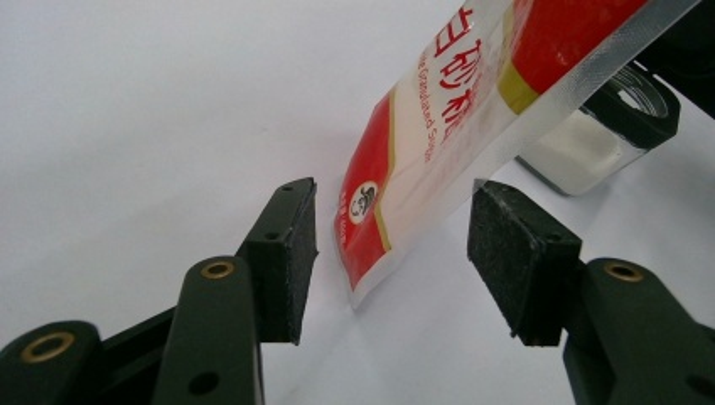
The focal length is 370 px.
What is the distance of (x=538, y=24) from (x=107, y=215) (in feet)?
0.636

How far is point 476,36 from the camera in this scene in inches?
5.28

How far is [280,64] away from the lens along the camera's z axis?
0.876 ft

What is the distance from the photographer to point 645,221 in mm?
320

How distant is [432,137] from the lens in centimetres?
14.1

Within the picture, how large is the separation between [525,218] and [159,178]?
0.600 ft

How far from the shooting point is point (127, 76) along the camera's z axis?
21.8 cm

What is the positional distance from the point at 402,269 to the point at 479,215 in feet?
0.389

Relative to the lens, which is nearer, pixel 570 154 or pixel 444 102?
pixel 444 102

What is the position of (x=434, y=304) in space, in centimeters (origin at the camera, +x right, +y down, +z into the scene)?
(4.4, 5.8, 20.9)

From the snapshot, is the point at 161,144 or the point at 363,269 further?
the point at 161,144

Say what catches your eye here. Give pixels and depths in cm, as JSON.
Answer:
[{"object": "sugar pouch", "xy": [439, 134], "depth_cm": 13.9}, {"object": "jar", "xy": [602, 134], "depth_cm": 24.6}]

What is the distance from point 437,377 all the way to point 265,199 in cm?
13.2

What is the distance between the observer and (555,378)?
0.212 meters

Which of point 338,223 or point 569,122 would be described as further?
point 569,122

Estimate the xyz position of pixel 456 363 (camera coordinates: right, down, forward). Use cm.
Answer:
(5.3, 8.6, 19.5)

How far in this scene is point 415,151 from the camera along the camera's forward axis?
5.80 inches

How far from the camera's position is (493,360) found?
20.4 cm
